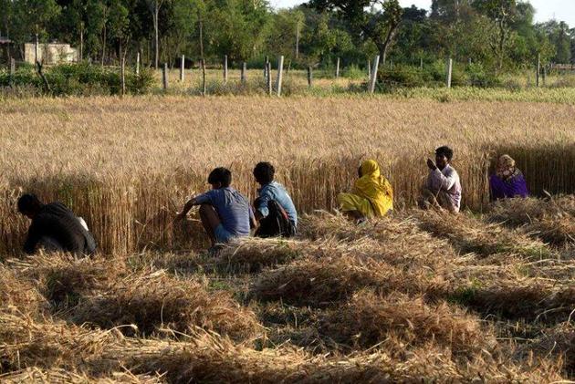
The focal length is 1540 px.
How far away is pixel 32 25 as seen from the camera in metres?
65.1

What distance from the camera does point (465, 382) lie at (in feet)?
24.6

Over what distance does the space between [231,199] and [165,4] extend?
5313 centimetres

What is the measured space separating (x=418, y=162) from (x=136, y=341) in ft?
34.7

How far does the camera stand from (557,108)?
119ft

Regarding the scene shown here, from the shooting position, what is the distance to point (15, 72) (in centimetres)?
4488

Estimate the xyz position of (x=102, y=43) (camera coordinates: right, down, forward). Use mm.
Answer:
(-9004, -7247, 74849)

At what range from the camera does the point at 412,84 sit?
50.1 metres

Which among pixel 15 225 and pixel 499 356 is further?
pixel 15 225

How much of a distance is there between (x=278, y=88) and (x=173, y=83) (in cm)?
1080

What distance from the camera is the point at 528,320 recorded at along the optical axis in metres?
10.6

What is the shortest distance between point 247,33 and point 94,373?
5662cm

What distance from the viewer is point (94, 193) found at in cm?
1447

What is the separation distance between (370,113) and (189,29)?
44025 millimetres

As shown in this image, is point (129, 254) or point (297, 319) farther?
point (129, 254)

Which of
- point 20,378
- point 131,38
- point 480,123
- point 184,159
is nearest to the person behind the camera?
point 20,378

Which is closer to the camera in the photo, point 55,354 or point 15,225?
point 55,354

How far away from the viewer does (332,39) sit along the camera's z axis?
6593 centimetres

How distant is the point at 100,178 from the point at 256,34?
59390mm

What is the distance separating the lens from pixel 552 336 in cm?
936

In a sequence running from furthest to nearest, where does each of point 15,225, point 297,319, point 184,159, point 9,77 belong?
point 9,77
point 184,159
point 15,225
point 297,319

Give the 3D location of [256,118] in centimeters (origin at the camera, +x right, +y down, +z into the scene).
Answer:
(-60, -141, 2925)

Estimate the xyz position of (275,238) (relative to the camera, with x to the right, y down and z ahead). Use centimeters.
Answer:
(-11, 42, 1382)
